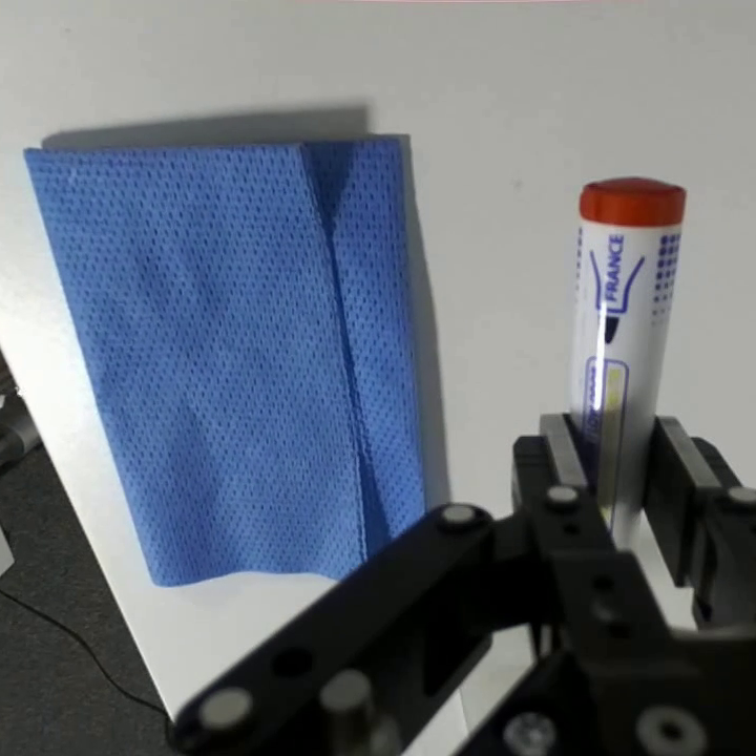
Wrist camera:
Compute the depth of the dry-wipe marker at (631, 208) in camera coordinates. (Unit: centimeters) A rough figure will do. 13 centimeters
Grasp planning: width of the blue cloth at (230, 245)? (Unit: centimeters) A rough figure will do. 13 centimeters
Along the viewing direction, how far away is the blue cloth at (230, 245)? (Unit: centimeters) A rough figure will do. 27 centimeters
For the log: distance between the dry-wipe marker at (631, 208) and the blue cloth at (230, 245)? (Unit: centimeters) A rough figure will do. 18 centimeters
